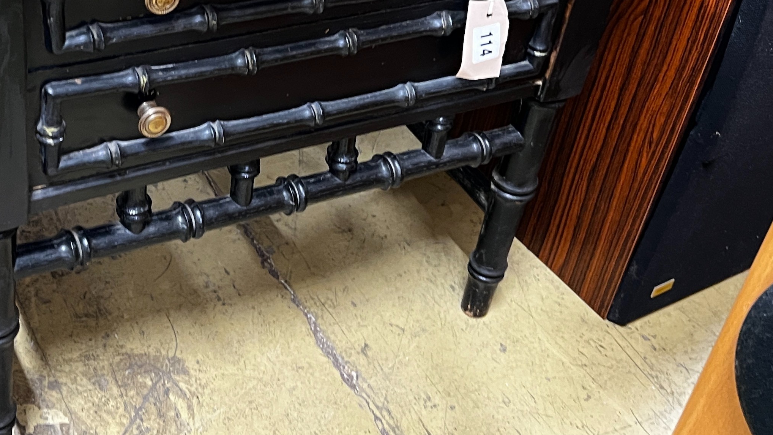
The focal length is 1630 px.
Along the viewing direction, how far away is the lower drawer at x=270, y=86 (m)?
Around 1.164 m.
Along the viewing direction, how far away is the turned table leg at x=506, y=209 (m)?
Around 1.409 m.
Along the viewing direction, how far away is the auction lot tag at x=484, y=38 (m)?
Around 1.196 m.
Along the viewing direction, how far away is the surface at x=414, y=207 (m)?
Around 1.643 m.
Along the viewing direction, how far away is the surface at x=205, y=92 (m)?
Around 1.140 m.
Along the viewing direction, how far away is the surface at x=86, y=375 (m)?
Around 1.413 m.
